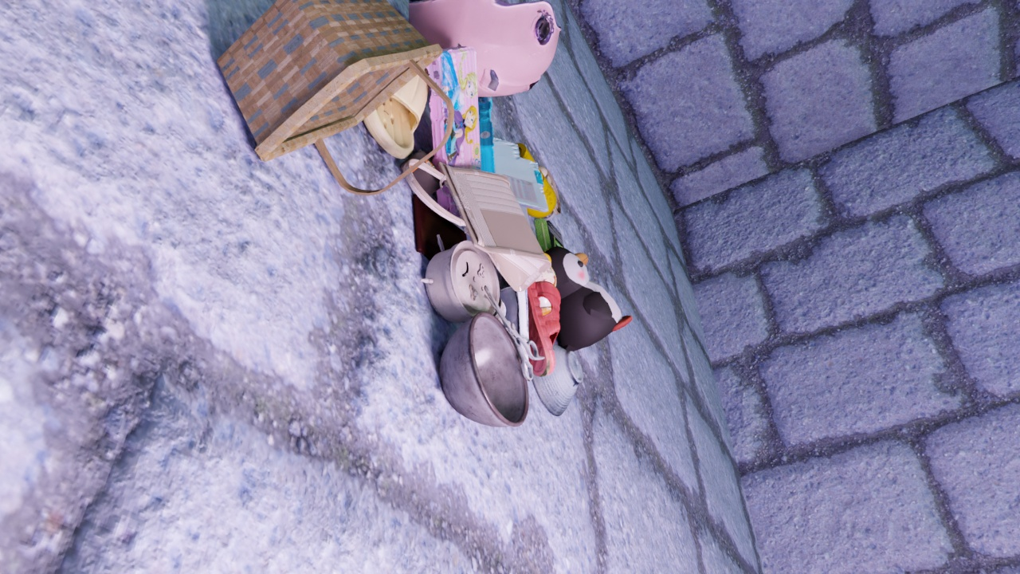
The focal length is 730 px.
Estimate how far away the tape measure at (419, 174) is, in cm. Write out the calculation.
Opposite edges: (405, 157), (440, 187)
True size ≈ 6.2 cm
Size in the image = sqrt((440 - 405)^2 + (187 - 157)^2) = 46 px
Distance = focal length * true size / size in the image = 730 * 6.2 / 46 = 98.4 cm
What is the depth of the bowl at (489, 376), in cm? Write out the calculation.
Opposite edges: (484, 312), (484, 424)
True size ≈ 13.8 cm
Size in the image = 424 - 312 = 112 px
Distance = focal length * true size / size in the image = 730 * 13.8 / 112 = 89.9 cm
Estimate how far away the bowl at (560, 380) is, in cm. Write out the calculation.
Opposite edges: (576, 353), (542, 404)
True size ≈ 9.9 cm
Size in the image = sqrt((576 - 542)^2 + (404 - 353)^2) = 61 px
Distance = focal length * true size / size in the image = 730 * 9.9 / 61 = 118.5 cm
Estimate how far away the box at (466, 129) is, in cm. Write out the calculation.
Opposite edges: (447, 49), (456, 214)
True size ≈ 23.8 cm
Size in the image = sqrt((456 - 447)^2 + (214 - 49)^2) = 165 px
Distance = focal length * true size / size in the image = 730 * 23.8 / 165 = 105.3 cm
